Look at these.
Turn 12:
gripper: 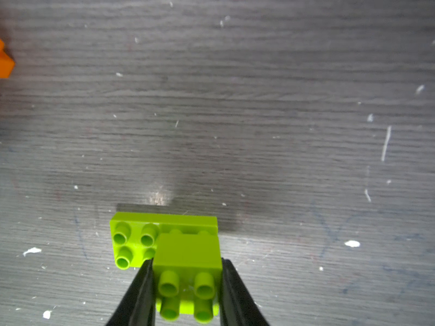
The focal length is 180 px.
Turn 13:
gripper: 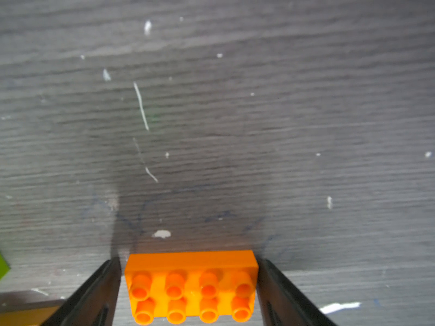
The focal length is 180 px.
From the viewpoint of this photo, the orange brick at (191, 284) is 86mm away.
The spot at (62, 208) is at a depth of 74mm.
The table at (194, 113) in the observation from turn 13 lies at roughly 68mm from the camera.
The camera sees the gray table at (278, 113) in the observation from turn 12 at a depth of 93mm.
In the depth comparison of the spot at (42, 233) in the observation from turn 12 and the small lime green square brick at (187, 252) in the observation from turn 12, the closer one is the small lime green square brick at (187, 252) in the observation from turn 12.
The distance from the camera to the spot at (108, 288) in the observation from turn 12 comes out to 124mm.
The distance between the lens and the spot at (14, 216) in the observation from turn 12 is 106mm.
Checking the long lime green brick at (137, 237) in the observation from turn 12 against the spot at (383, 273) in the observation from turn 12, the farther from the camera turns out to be the spot at (383, 273) in the observation from turn 12.
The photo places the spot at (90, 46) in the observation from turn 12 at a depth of 81mm.
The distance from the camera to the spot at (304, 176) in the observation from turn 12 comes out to 103mm.
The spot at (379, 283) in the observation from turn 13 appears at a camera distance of 107mm.
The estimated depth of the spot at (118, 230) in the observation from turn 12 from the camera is 93mm.
